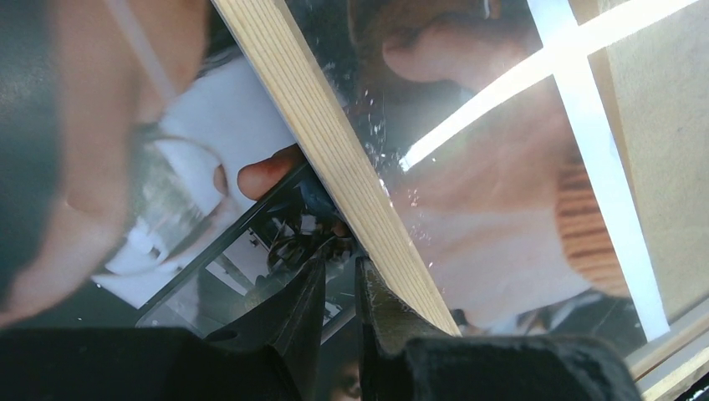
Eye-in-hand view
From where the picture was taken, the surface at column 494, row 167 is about 165 mm away.
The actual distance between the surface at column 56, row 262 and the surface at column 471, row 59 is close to 175 mm.
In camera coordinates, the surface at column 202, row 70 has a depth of 122 mm.
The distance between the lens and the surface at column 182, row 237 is 138 mm.
